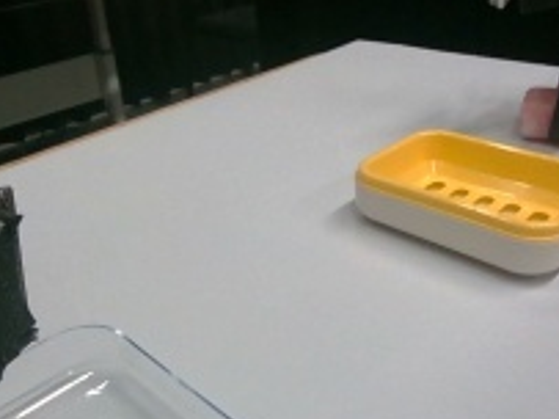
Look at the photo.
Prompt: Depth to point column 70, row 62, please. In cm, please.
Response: Point column 70, row 62 sits about 184.8 cm away.

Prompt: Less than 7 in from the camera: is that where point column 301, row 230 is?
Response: No.

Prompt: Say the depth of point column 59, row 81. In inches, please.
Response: Approximately 72.6 in.

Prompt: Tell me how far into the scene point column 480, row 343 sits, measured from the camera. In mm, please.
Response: The depth is 283 mm.

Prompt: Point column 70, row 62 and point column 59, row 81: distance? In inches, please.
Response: Best guess: 2.8 in.

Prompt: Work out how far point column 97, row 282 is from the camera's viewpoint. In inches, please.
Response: The camera is 13.6 in from point column 97, row 282.

